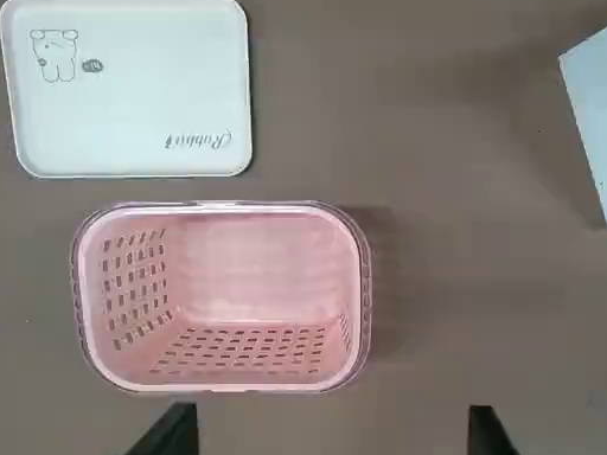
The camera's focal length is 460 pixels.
Along its longest axis, how long is the pink basket at pixel [204, 295]? Roughly is fine.
30 centimetres.
I'd like the distance from the camera to the pink basket at pixel [204, 295]. Roughly is fine.
63 centimetres.
Am I right that the pink basket at pixel [204, 295] is wider than 10 centimetres? Answer yes or no.
Yes.
